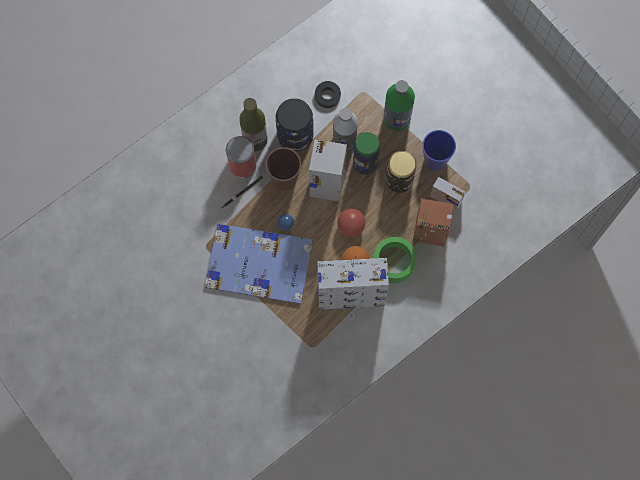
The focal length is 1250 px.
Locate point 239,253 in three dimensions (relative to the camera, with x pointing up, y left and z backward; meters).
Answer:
(-0.032, 0.190, -2.937)

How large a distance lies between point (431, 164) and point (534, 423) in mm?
1040

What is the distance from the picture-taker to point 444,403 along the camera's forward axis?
11.922 ft

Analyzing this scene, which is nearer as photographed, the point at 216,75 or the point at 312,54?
the point at 312,54

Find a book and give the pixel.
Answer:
[259,263]

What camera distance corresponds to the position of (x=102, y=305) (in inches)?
114.77

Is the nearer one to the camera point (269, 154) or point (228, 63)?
point (269, 154)

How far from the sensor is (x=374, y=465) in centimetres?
358.6

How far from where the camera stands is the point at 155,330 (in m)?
2.90

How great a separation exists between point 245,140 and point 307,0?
1.22 meters

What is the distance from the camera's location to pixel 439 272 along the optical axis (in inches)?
115.52

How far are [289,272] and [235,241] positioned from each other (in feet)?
0.49

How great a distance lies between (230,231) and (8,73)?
1332 millimetres

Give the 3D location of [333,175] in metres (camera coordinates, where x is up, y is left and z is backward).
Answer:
(0.145, -0.030, -2.802)

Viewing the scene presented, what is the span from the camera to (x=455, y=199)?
9.523ft

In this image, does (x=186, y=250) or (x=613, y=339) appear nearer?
(x=186, y=250)

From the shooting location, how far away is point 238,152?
2.89 metres

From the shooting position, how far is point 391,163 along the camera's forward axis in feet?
9.44
